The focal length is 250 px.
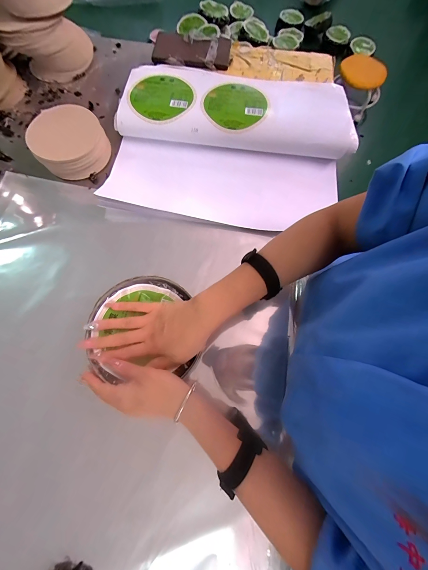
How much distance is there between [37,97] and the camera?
1.950ft

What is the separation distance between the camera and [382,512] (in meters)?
0.20

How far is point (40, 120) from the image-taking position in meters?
0.48

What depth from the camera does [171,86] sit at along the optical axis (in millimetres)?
549

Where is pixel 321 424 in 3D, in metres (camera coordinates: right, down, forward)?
(0.110, 0.142, 0.257)

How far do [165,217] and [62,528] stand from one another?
0.51 m

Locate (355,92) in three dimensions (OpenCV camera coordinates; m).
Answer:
(0.707, -0.961, 1.263)

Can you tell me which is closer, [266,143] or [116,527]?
[116,527]

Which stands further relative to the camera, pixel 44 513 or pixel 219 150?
pixel 219 150

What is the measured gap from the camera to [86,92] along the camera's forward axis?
0.61m

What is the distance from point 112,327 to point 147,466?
22.9cm

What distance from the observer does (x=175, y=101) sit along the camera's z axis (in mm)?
532

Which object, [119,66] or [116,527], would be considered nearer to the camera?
[116,527]

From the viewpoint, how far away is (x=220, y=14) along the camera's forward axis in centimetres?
127.4

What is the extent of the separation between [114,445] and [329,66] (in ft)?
2.95

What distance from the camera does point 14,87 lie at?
57.8 centimetres

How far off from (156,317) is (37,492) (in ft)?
0.99

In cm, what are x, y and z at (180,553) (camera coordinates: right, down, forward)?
(-4.7, 37.5, 35.4)

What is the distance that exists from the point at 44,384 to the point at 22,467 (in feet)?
0.38

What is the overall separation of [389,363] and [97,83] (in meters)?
0.82

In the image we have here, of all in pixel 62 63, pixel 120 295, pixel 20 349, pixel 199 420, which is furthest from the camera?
pixel 62 63

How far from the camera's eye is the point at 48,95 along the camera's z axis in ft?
1.96

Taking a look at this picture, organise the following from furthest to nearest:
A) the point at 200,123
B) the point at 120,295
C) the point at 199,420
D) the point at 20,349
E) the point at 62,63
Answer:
the point at 62,63, the point at 200,123, the point at 20,349, the point at 120,295, the point at 199,420
